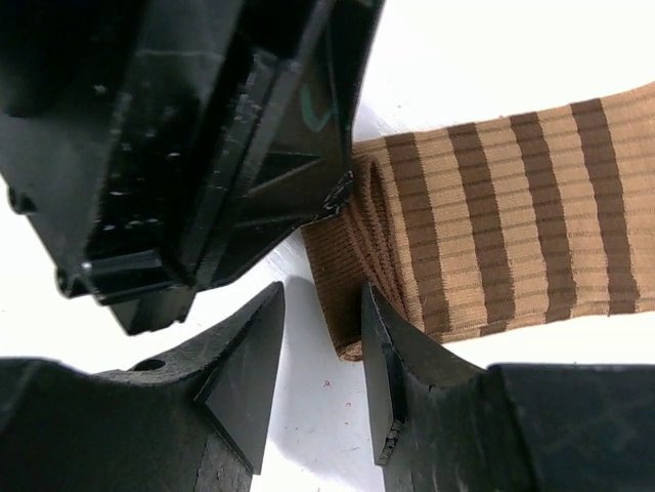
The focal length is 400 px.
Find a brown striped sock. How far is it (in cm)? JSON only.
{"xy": [496, 226], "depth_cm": 15.5}
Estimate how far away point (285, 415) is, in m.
0.16
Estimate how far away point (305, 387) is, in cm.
15.9
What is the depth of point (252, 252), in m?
0.10
